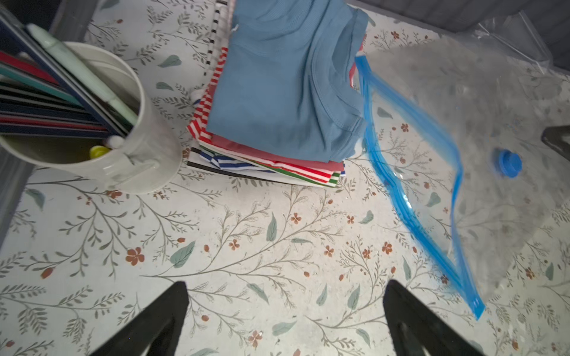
How much do I need to move up or down, in my own frame, to center the gripper on the white pencil cup? Round it. Tell me briefly.
2 centimetres up relative to the gripper axis.

In the left-right direction, how far is the pink garment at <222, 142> from the fingers? Round it. Tell me briefly.
Maybe 7 centimetres to the left.

I want to point straight at the pink garment. In my camera view, up or down? Tell me briefly.
Up, in its own frame.

how far forward along the approach axis is the blue zip strip at <438, 137> relative to the finger tips
Round it. Tell me briefly.
30 centimetres more.

What forward advance puts the fingertips level with the white pencil cup? Round it. Tell me briefly.
Estimated 9 centimetres.

How far ahead, along the approach direction, is the pink garment from the gripper fingers? Round it. Tell me briefly.
17 centimetres along the approach axis.

